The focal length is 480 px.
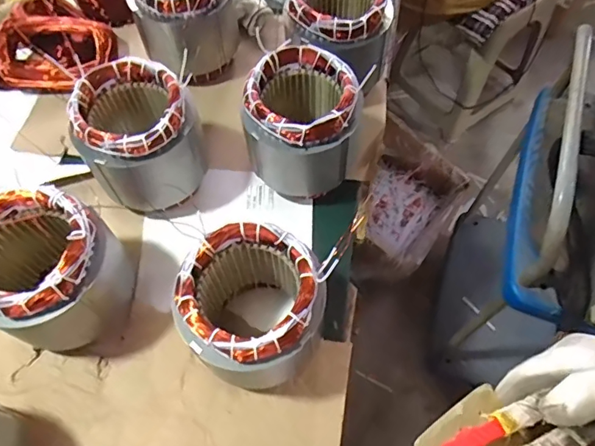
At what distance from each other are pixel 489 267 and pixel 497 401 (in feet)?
3.666

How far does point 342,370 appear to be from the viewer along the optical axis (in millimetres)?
588

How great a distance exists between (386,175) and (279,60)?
959mm

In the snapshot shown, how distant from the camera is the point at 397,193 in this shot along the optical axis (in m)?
1.471

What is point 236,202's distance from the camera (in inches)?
27.83

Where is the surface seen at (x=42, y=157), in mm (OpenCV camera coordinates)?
(-399, -103, 755)

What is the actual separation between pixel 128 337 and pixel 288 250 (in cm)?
26.6

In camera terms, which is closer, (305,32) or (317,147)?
(317,147)

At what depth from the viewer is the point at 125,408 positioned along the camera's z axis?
577 millimetres

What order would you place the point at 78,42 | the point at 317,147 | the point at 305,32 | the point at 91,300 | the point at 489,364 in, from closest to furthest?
the point at 91,300
the point at 317,147
the point at 305,32
the point at 78,42
the point at 489,364

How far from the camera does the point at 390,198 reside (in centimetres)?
144.8

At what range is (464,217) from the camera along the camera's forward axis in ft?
4.795

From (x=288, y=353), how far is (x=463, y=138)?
1.672m

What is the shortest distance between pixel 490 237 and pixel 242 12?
96.6 centimetres

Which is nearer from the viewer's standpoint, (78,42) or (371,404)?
(78,42)

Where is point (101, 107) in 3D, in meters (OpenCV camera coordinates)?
(-0.259, -0.153, 0.638)

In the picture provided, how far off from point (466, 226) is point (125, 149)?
3.713 feet

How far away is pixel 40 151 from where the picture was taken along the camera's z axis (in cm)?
76.2

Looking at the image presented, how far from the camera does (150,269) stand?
653 millimetres

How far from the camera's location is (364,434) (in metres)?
1.263

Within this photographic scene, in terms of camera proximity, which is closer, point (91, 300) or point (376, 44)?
point (91, 300)

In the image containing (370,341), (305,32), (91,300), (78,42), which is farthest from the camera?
(370,341)

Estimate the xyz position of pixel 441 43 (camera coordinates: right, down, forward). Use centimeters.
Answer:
(63.3, -79.1, 212.7)
